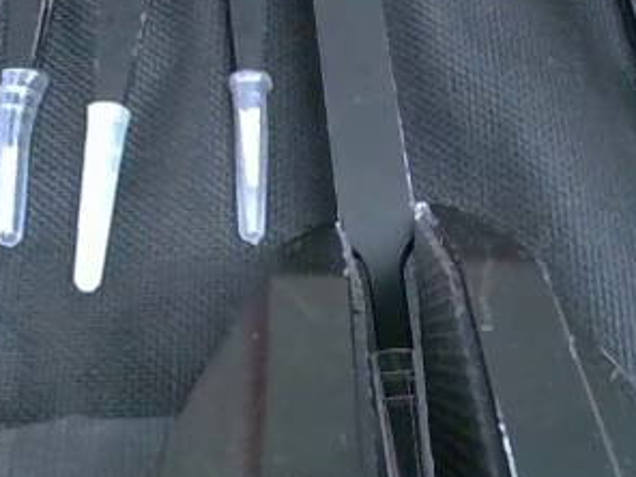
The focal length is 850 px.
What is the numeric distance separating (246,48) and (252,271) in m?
0.033

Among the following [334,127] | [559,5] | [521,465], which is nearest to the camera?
[521,465]

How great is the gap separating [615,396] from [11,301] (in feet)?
0.254

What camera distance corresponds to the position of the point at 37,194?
0.380 ft

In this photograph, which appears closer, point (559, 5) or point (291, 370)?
point (291, 370)

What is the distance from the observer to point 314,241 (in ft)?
0.298

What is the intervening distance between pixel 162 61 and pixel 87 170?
0.020 meters

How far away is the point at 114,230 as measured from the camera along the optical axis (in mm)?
116

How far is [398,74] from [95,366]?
0.193 feet

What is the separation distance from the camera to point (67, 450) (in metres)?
0.108

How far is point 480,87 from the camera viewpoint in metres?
0.124

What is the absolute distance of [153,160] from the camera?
0.118m

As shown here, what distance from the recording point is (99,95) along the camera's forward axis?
0.386 ft

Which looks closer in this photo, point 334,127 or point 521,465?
point 521,465

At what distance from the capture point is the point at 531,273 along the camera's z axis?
7.7cm

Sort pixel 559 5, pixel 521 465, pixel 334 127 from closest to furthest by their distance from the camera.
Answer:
pixel 521 465 → pixel 334 127 → pixel 559 5

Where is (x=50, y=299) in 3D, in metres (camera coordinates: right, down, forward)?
(-0.035, 0.008, 0.113)

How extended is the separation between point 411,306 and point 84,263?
4.5 centimetres

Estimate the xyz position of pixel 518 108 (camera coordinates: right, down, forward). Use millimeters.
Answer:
(29, -19, 123)

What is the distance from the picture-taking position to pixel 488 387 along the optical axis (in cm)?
6.8

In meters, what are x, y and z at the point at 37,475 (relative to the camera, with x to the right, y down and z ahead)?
(-0.035, 0.029, 0.107)

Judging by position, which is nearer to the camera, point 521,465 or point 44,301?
point 521,465

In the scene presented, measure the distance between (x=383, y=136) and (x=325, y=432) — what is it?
0.154 feet
